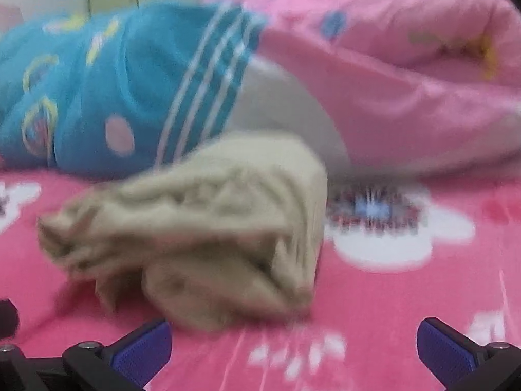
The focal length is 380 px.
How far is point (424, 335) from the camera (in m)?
0.125
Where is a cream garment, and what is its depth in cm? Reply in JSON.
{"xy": [218, 236], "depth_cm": 26.3}
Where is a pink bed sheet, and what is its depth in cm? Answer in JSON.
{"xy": [518, 262], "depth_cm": 36.1}
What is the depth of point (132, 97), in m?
0.490
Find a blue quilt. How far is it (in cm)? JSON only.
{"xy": [115, 94], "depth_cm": 49.7}
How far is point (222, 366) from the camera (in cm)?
24.7
